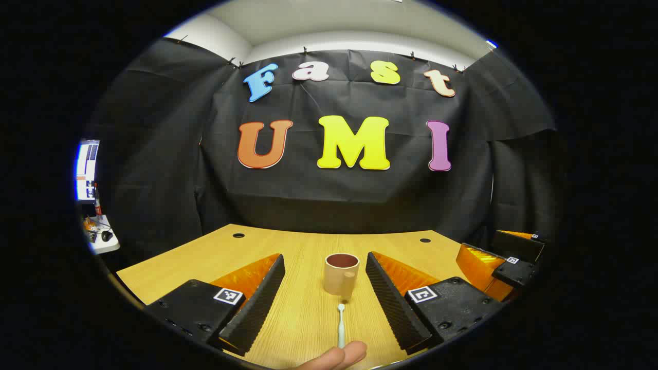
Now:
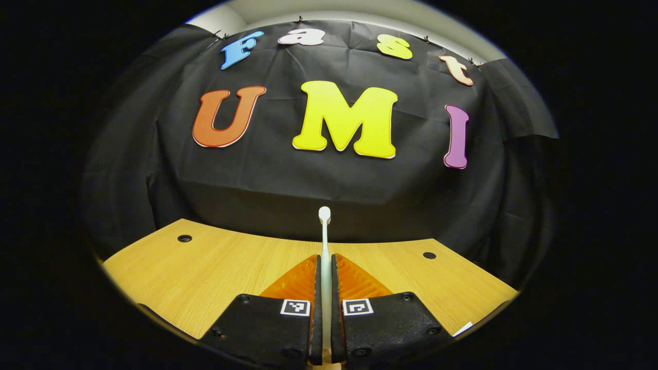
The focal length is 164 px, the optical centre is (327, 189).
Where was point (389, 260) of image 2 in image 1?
[392, 242]
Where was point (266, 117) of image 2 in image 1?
[295, 145]
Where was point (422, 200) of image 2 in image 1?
[415, 198]
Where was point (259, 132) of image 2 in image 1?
[292, 157]
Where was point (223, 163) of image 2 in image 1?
[267, 179]
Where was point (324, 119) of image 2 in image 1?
[337, 145]
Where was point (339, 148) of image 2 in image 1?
[349, 165]
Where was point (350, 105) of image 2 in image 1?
[355, 133]
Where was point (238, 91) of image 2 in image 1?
[271, 124]
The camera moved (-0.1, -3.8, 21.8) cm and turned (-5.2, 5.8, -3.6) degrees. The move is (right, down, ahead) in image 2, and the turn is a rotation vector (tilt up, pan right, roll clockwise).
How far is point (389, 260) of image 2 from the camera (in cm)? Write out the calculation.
Same point in image 1: (392, 242)
Lens distortion: too large to triangulate
Depth by eye ≈ 41.8 cm
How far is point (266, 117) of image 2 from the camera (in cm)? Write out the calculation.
Same point in image 1: (295, 145)
Lens distortion: too large to triangulate
Depth by eye ≈ 46.3 cm
